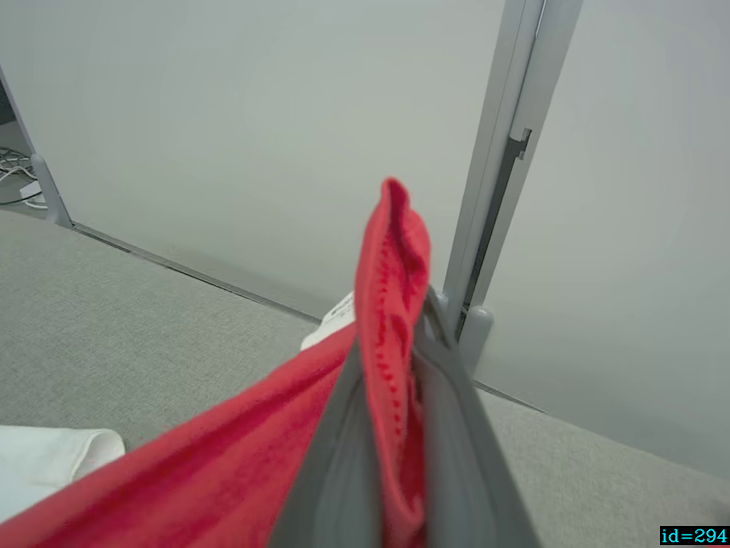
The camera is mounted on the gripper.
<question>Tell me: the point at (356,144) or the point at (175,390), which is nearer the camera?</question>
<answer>the point at (175,390)</answer>
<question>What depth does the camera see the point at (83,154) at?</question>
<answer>0.726 m</answer>
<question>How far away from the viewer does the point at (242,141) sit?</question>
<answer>0.548 m</answer>
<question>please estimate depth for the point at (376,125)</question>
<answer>0.448 m</answer>
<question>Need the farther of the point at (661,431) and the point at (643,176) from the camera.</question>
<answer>the point at (661,431)</answer>
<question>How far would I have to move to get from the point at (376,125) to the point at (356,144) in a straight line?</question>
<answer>0.038 m</answer>
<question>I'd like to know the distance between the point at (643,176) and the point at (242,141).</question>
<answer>0.510 m</answer>
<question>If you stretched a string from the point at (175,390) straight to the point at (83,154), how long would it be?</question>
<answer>0.663 m</answer>
